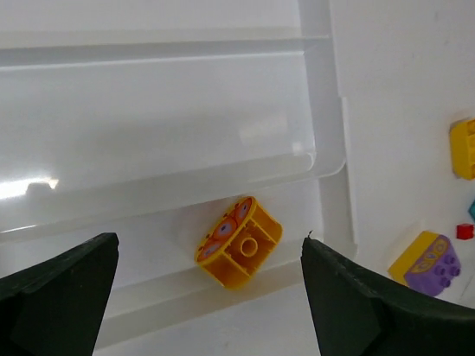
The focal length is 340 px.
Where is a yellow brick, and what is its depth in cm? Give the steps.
Location: (471, 147)
Opposite edges: (467, 120), (473, 178)
Apparent size = √((473 − 467)² + (178 − 120)²) = 58 px
True size ≈ 6.2 cm
Distance = focal length × true size / apparent size = 340 × 6.2 / 58 = 36.3 cm
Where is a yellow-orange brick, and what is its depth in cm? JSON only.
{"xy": [239, 244], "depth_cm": 23.2}
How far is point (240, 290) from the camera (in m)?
0.255
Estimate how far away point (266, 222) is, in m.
0.249
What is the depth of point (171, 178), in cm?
24.9
